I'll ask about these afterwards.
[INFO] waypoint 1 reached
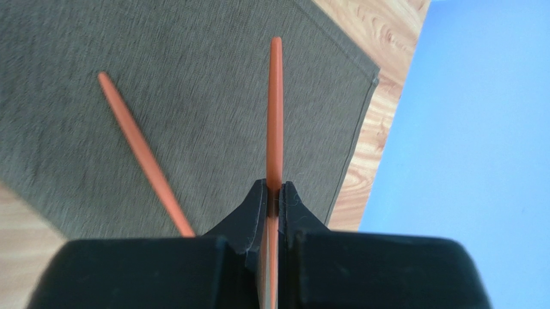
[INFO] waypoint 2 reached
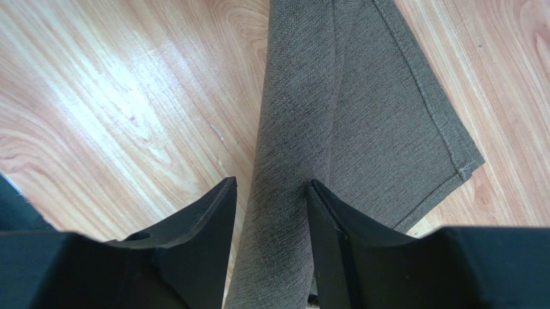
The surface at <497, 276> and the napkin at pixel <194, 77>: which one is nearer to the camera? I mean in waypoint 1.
the napkin at pixel <194, 77>

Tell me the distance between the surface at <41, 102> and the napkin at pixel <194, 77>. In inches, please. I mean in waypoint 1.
3.1 inches

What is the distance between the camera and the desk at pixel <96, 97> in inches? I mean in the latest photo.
6.5 inches

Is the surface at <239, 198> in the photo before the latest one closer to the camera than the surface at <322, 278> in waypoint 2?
no

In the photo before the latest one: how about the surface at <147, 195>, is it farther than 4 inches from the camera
yes

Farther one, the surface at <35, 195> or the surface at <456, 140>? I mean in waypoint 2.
the surface at <456, 140>

